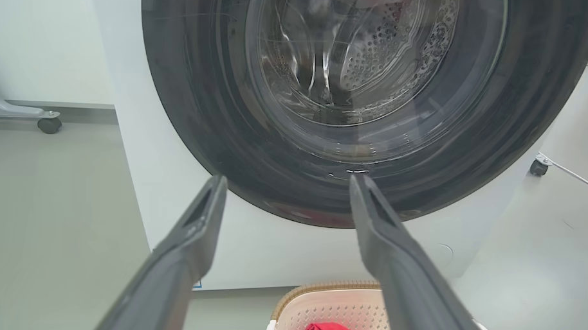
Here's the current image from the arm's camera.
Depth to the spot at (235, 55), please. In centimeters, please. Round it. ~36 cm
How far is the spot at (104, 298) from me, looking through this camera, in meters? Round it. ~0.52 m
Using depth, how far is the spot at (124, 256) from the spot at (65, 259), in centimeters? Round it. ~11 cm
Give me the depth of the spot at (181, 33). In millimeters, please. ~334 mm
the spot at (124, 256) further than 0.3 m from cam yes
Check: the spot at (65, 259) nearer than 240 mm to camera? no
